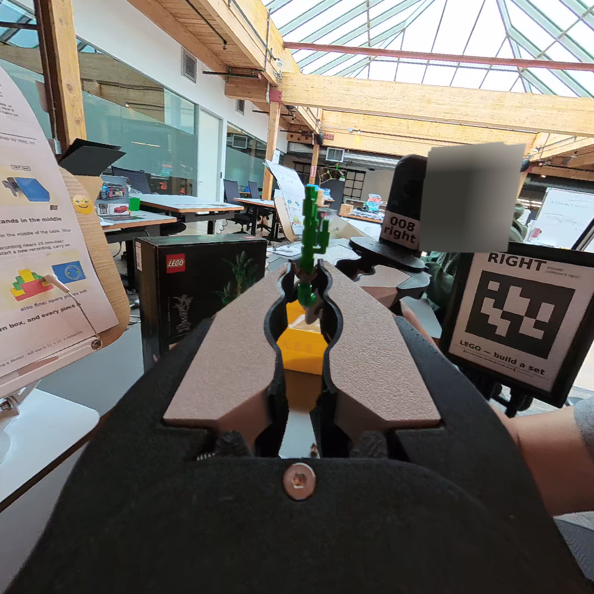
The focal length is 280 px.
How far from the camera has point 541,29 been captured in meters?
4.626

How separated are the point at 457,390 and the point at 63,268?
16.50 inches

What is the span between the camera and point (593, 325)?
474 mm

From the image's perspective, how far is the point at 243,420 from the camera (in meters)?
0.069

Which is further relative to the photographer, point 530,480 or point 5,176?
point 5,176

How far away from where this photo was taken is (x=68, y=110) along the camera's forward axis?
233.3cm

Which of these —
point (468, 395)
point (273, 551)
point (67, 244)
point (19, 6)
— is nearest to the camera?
point (273, 551)

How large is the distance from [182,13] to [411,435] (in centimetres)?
663.1

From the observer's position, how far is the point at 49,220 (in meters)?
0.326

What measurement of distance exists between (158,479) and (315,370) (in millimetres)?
532

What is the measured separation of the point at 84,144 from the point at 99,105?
144.09 inches

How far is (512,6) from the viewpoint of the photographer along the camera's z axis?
4646mm

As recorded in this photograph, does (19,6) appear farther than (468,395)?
Yes

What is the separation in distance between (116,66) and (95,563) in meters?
5.790

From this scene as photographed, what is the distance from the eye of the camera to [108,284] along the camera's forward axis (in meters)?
0.387

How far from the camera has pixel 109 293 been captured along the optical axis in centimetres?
38.9

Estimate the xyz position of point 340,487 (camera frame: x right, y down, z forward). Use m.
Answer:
(0.008, 0.034, 0.050)

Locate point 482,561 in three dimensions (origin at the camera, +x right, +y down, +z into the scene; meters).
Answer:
(0.028, 0.039, 0.041)

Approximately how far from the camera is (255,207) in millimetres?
4539

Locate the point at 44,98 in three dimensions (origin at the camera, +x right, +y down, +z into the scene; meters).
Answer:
(-2.067, -1.641, 2.305)

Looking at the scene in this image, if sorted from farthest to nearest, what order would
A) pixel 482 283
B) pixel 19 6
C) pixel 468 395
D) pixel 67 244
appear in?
1. pixel 19 6
2. pixel 482 283
3. pixel 67 244
4. pixel 468 395

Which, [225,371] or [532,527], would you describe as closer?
[532,527]

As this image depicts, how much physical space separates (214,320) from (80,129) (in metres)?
3.361
